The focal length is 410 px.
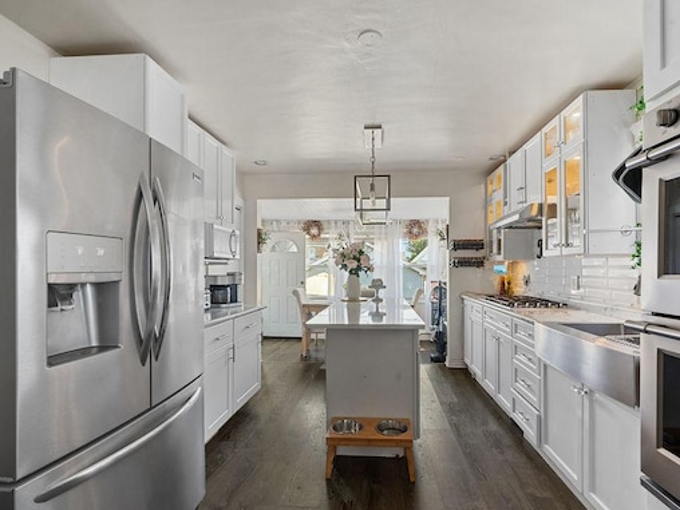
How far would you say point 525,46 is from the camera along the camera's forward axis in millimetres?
2311

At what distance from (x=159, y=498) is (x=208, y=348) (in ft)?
4.25

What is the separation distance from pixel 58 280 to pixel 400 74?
224cm

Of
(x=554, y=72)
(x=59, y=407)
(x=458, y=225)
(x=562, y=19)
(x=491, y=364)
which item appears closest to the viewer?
(x=59, y=407)

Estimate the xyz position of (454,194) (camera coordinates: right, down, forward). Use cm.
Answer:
(148, -77, 526)

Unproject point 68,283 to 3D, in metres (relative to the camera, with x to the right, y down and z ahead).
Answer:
(-0.84, 0.09, 1.34)

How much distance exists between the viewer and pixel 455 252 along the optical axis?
5.19 m

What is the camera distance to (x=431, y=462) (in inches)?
105

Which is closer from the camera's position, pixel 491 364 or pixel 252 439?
pixel 252 439

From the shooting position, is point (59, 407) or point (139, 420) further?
point (139, 420)

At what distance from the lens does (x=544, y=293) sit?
406 centimetres

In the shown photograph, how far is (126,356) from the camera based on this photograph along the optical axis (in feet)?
5.03

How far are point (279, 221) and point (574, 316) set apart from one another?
236 inches

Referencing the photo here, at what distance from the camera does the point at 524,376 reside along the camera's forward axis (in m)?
2.93

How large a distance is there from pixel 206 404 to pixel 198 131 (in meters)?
2.10

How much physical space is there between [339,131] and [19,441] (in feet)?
10.7

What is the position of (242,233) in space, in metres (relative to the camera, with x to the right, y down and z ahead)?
(-1.24, -0.27, 5.43)

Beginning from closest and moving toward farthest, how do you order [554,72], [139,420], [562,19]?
[139,420]
[562,19]
[554,72]

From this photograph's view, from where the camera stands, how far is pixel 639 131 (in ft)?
8.37

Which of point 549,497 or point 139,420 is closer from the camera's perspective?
point 139,420

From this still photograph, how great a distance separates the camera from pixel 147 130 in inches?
93.0

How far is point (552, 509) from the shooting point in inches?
82.4

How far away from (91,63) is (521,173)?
346cm
